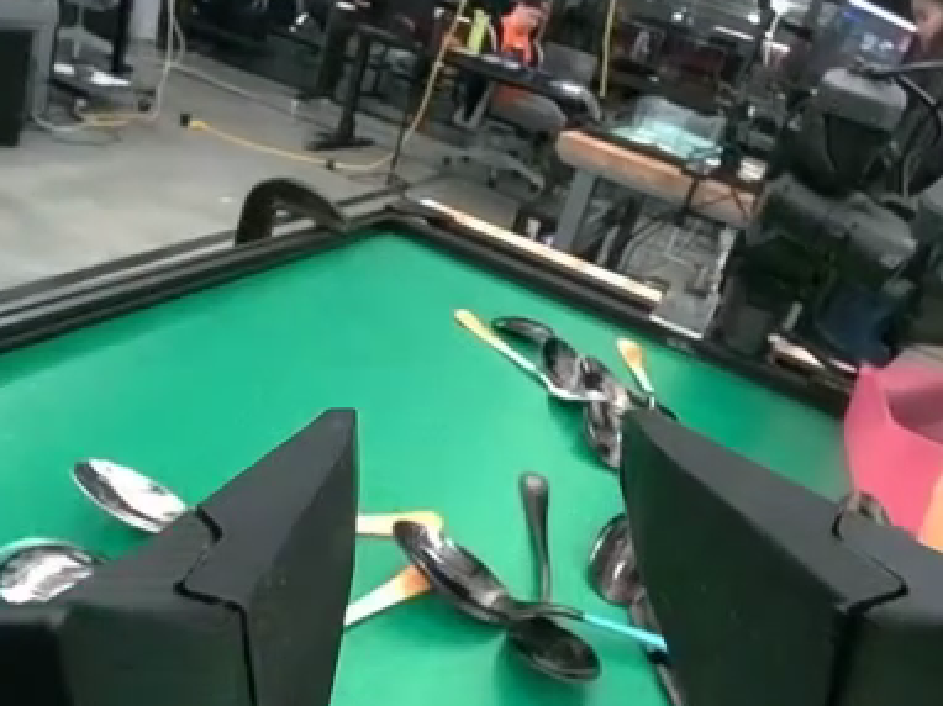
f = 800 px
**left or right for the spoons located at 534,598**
right

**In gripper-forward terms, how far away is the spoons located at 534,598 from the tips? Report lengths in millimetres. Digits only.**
197

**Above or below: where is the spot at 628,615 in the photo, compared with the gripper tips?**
below

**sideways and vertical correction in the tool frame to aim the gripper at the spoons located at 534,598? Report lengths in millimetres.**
right: 42, then down: 191

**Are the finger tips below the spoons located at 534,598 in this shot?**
no

